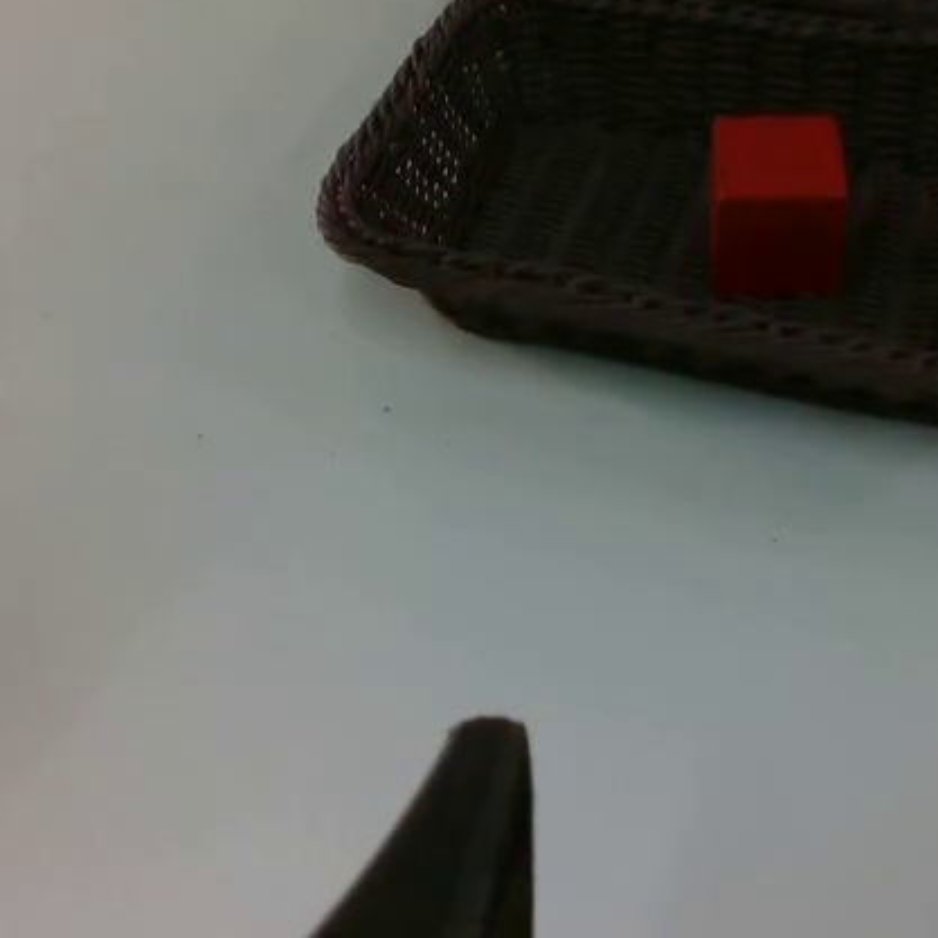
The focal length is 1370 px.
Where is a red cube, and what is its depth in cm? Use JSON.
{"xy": [779, 167], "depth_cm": 51.5}
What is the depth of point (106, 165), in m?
0.642
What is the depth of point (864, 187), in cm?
58.2
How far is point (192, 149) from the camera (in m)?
0.648
